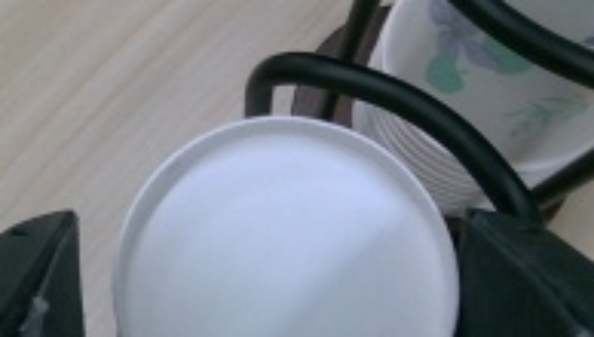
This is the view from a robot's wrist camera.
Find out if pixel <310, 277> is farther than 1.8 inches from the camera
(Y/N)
Y.

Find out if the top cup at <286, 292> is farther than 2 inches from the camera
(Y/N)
Y.

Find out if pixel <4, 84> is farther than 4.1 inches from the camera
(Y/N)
Y.

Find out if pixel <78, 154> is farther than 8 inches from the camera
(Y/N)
Y.

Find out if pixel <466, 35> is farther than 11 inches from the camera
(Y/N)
N.

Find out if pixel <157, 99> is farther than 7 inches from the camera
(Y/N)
Y.

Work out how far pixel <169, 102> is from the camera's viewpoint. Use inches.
~10.4 inches.

